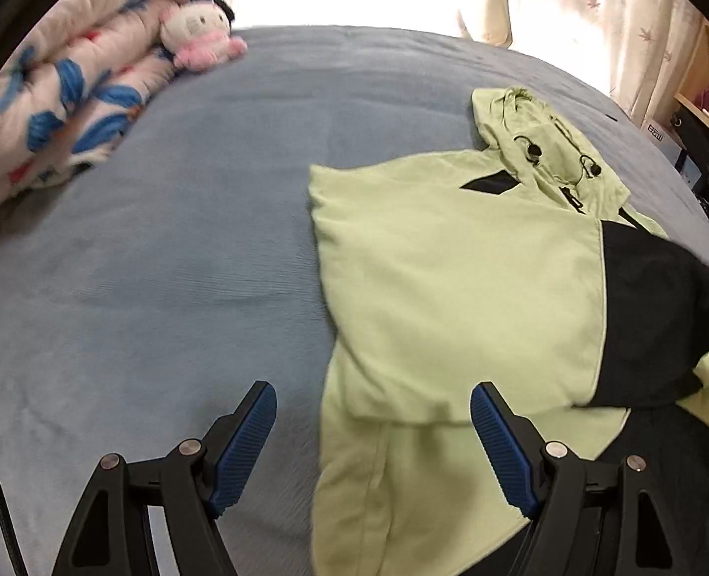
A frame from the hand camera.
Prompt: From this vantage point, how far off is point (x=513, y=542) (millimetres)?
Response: 108 mm

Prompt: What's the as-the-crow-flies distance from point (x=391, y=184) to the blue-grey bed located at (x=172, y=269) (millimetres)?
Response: 201 mm

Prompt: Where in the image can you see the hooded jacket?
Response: (x=446, y=287)

